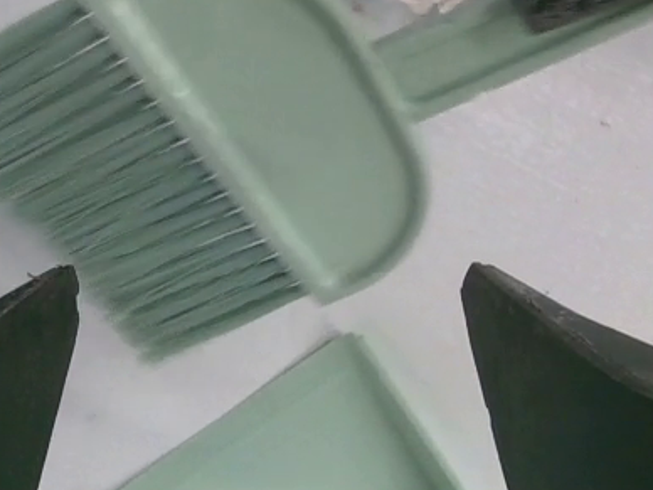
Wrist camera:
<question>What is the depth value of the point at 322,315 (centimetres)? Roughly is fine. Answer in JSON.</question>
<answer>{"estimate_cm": 30}</answer>
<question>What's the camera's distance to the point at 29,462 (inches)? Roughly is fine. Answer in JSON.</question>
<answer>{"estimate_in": 5}</answer>
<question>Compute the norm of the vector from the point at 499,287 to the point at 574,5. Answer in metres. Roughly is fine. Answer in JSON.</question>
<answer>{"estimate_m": 0.06}</answer>
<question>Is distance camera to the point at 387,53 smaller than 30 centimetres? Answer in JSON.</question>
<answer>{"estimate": true}</answer>
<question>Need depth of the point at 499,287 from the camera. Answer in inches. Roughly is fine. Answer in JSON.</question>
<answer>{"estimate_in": 5}</answer>
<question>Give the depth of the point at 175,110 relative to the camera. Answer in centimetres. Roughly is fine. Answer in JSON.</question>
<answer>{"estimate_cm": 15}</answer>
